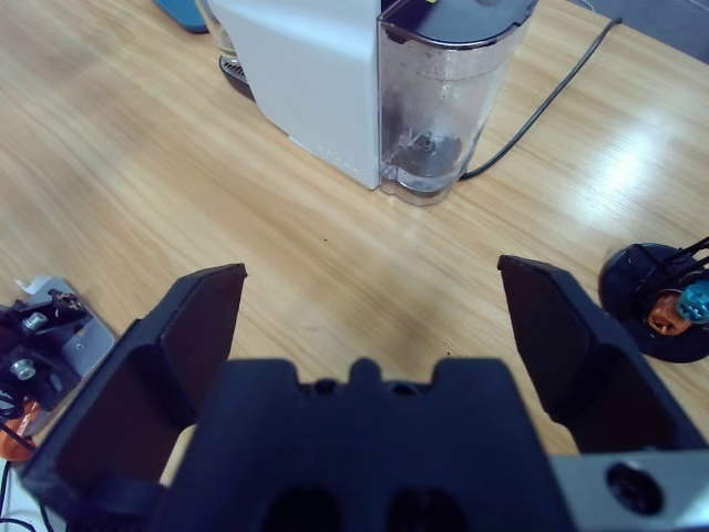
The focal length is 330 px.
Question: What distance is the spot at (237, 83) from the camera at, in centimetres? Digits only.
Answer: 39.4

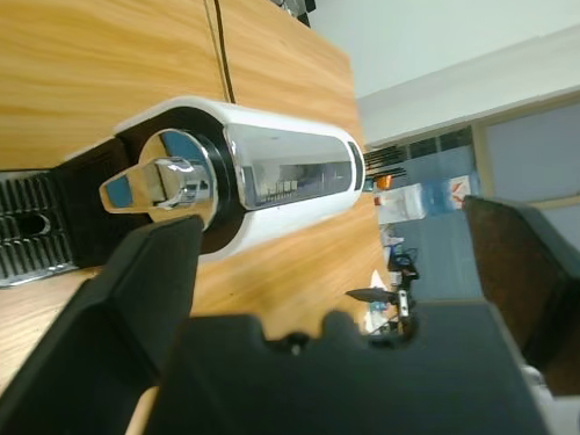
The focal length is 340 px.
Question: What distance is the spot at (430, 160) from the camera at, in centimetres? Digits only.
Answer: 202.9

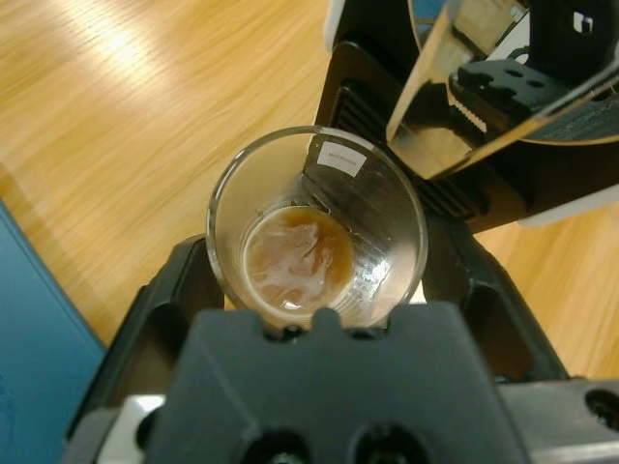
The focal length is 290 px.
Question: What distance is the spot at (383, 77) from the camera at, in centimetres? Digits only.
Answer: 8.4

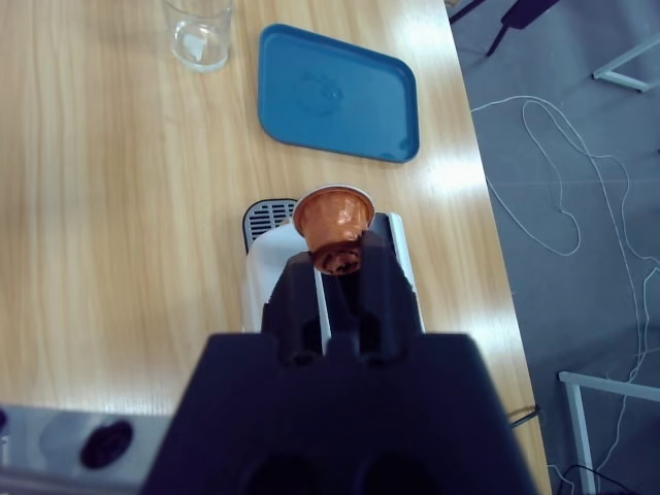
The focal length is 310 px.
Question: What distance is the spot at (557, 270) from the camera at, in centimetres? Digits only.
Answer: 166.7

